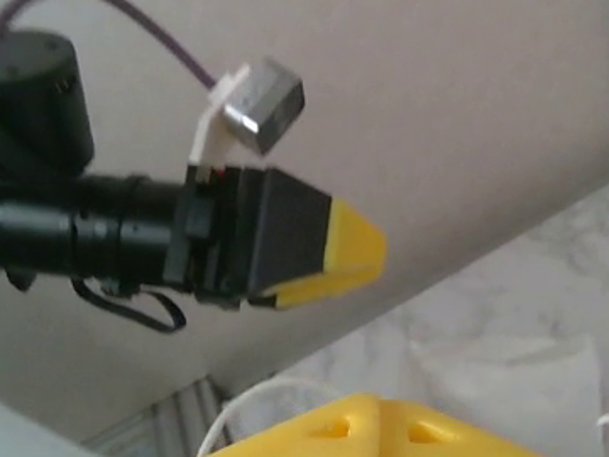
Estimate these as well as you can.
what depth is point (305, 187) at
Around 316 mm
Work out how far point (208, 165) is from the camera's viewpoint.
Around 331 mm
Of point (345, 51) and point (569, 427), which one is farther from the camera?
Point (345, 51)
